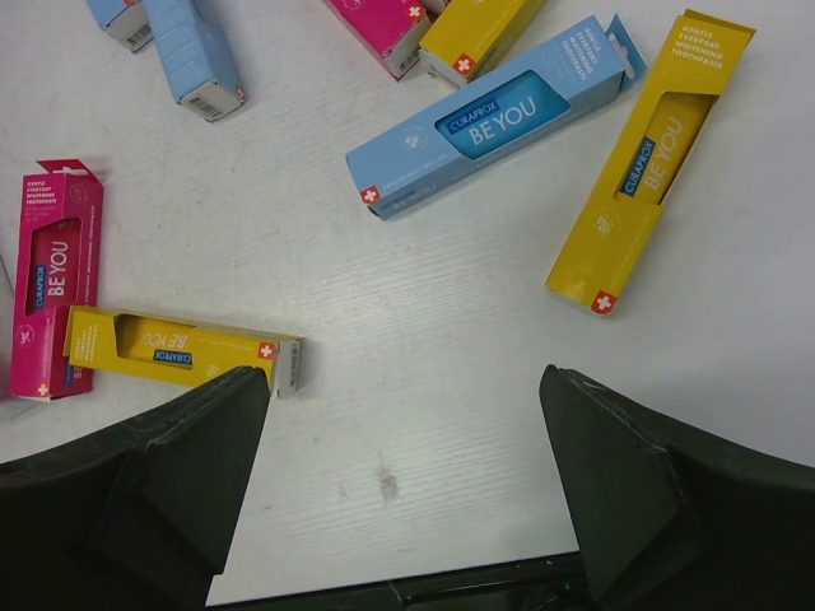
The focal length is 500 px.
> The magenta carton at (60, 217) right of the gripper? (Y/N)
N
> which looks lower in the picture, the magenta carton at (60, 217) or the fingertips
the fingertips
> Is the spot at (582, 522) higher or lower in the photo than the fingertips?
lower
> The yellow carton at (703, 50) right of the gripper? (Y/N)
Y
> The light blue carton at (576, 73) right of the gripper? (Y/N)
Y
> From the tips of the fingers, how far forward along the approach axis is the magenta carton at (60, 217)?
189mm
